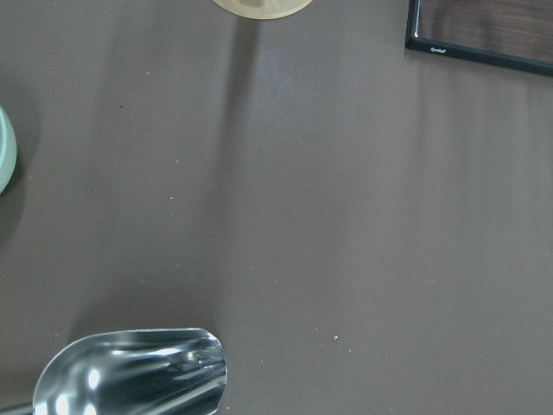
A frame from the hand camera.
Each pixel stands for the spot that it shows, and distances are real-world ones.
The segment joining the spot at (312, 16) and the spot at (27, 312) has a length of 41 centimeters.
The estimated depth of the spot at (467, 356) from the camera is 38 centimeters.
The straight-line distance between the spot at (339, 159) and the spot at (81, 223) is 26 centimeters.
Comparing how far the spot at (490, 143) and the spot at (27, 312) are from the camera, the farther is the spot at (490, 143).
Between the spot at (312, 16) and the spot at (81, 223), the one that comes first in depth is the spot at (81, 223).
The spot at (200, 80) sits 41 centimeters from the camera.
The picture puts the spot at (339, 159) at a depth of 41 centimeters.
